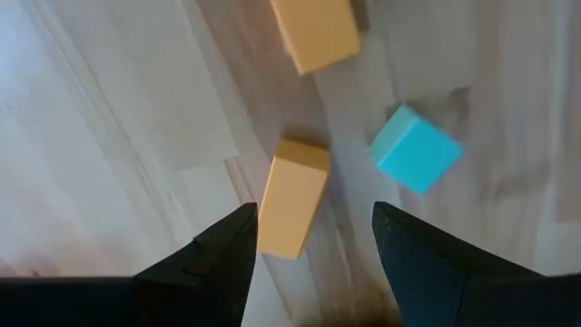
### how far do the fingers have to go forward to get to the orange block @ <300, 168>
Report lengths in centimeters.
4 cm

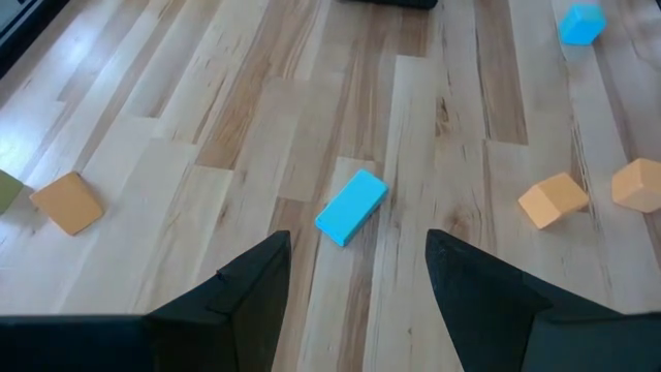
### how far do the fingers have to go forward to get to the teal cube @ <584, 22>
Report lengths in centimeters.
30 cm

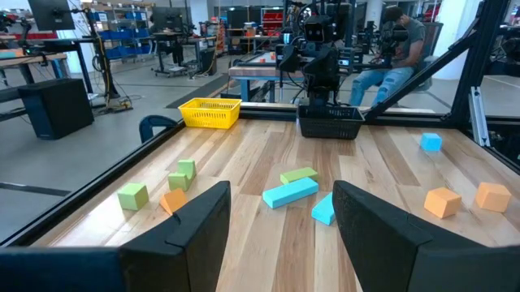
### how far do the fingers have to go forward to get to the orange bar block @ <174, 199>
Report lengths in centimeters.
24 cm

